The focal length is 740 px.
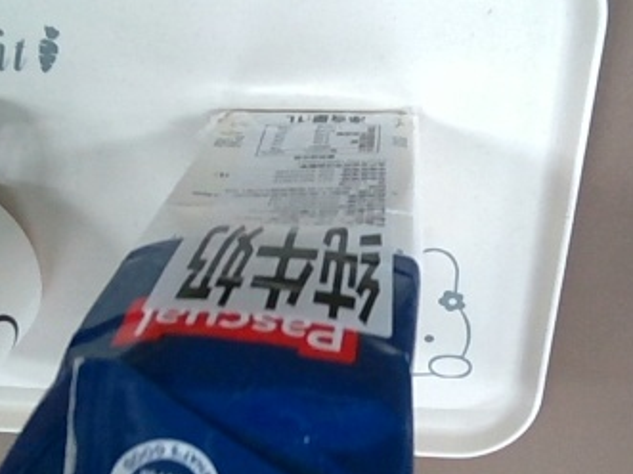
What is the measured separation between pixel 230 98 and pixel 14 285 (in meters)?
0.111

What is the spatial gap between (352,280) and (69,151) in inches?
6.91

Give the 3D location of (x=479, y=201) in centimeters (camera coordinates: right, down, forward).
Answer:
(6.2, -1.3, 28.2)

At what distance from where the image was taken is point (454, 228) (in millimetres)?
288

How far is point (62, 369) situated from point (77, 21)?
0.573 feet

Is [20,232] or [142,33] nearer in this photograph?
[142,33]

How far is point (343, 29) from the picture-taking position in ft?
0.853

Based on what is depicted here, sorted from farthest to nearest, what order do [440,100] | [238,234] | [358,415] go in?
[440,100]
[238,234]
[358,415]

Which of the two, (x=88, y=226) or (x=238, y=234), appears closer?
(x=238, y=234)

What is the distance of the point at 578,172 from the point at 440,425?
0.129 metres

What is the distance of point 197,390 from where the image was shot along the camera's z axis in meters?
0.119

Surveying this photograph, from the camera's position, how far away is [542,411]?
0.325 metres

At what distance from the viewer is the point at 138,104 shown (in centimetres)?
27.9

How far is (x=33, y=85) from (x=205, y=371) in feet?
0.643

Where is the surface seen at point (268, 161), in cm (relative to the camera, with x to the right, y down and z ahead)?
(-1.4, -2.2, 22.6)

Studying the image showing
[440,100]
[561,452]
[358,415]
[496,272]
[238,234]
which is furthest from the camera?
[561,452]

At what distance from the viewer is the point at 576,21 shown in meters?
0.250

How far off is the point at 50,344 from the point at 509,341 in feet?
0.660

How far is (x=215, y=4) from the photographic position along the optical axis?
0.261 m

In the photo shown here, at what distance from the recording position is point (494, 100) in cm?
26.5

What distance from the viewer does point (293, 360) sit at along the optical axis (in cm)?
12.7

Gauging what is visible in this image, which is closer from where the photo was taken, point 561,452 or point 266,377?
point 266,377

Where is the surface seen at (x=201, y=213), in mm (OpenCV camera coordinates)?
(-29, -6, 190)
